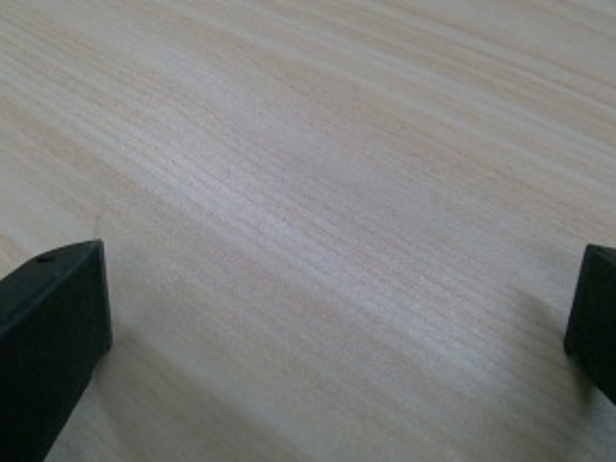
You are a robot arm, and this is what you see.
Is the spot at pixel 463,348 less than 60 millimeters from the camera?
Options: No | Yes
No
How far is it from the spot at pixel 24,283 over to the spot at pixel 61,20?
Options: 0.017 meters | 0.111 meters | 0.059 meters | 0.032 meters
0.111 meters
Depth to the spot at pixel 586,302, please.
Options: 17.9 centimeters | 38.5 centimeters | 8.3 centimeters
8.3 centimeters
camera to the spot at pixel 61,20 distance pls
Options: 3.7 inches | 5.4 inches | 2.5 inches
5.4 inches
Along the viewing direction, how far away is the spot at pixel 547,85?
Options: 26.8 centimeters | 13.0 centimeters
13.0 centimeters
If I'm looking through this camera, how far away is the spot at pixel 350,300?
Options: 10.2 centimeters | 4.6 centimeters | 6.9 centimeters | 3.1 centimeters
10.2 centimeters
